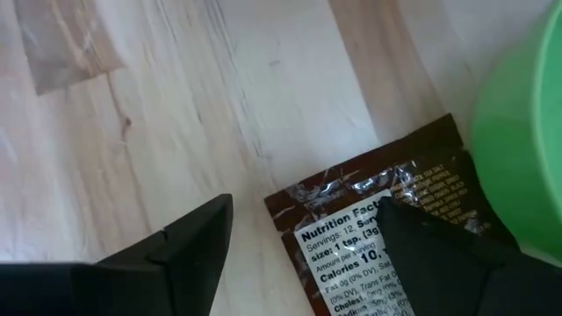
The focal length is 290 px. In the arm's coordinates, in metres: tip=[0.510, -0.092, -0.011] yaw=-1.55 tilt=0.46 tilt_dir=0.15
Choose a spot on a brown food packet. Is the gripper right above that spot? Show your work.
Brown food packet: at (348, 249)
Spot straight below the gripper: (308, 207)
Error right in the image ~ 0.014 m
Error up in the image ~ -0.013 m
Image right, in the arm's axes = (cos(yaw), sin(yaw)) = (cos(-1.55), sin(-1.55)) = (0.021, -1.000)
Image up, in the arm's axes = (-sin(yaw), cos(yaw)) = (1.000, 0.021)
Move = error right * image right + error up * image up = 0.014 * (0.021, -1.000) + (-0.013) * (1.000, 0.021) = (-0.013, -0.014) m
Goal = tip + move = (0.510, -0.092) + (-0.013, -0.014) = (0.497, -0.106) m
Length of the move = sqrt((-0.013)**2 + (-0.014)**2) = 0.019 m
Lined up (within 0.02 m)? 0.019 < 0.02, so yes
